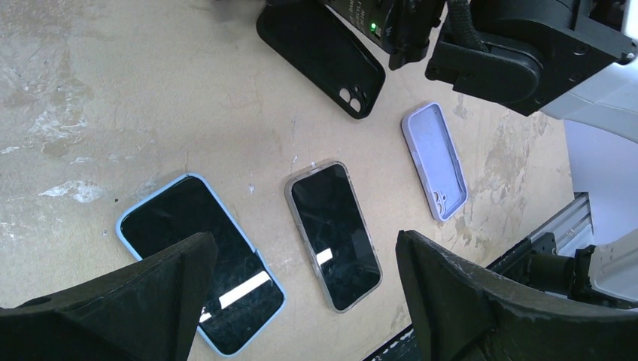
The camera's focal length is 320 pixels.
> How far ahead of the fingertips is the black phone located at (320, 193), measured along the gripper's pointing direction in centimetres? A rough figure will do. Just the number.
13
